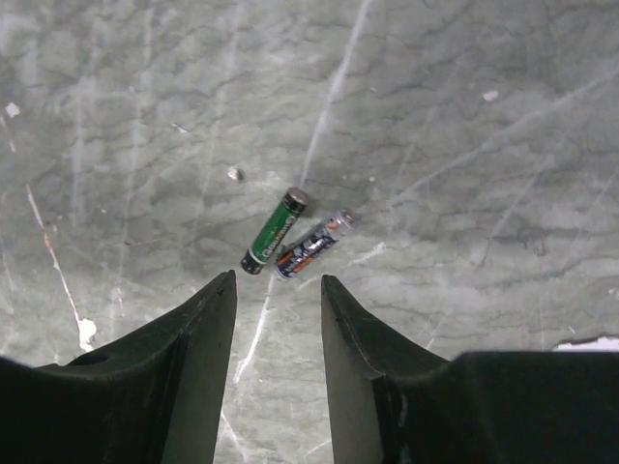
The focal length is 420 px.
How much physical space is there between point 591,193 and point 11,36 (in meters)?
0.233

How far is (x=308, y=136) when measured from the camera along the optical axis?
0.521 feet

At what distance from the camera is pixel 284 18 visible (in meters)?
0.143

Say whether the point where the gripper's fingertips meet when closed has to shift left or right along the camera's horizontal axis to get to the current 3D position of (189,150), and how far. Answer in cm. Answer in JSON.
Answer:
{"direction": "left", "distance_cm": 3.9}

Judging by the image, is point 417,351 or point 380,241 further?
point 380,241

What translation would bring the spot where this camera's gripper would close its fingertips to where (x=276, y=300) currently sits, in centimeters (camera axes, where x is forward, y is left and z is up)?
(4.9, 0.4, -1.4)

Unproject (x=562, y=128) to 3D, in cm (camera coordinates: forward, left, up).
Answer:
(13.7, -8.1, 3.4)

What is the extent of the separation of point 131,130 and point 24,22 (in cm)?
6.0

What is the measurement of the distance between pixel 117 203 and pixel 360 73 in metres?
0.127

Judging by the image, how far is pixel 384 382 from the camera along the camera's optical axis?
4.6 centimetres

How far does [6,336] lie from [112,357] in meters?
0.261

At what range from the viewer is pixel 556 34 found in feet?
0.416

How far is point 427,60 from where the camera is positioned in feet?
0.452

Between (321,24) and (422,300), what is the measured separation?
0.114 metres

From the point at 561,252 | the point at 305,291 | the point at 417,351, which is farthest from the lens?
the point at 305,291

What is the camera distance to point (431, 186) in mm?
156

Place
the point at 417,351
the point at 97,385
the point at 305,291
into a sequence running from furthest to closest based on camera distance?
1. the point at 305,291
2. the point at 417,351
3. the point at 97,385

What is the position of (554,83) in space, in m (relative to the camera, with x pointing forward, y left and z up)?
(0.132, -0.076, 0.046)

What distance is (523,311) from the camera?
6.66 inches

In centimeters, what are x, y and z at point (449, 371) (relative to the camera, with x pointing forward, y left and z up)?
(3.5, -1.1, -1.1)

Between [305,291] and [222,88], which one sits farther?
[305,291]

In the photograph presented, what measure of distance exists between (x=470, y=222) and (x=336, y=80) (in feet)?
0.236

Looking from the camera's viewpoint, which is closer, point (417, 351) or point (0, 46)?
point (417, 351)

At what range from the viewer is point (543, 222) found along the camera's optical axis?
15.2 cm

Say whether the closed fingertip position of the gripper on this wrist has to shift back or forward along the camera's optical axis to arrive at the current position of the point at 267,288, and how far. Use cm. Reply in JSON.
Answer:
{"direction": "forward", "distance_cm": 4.6}

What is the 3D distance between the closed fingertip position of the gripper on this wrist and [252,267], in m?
0.034

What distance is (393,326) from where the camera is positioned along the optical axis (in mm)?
188
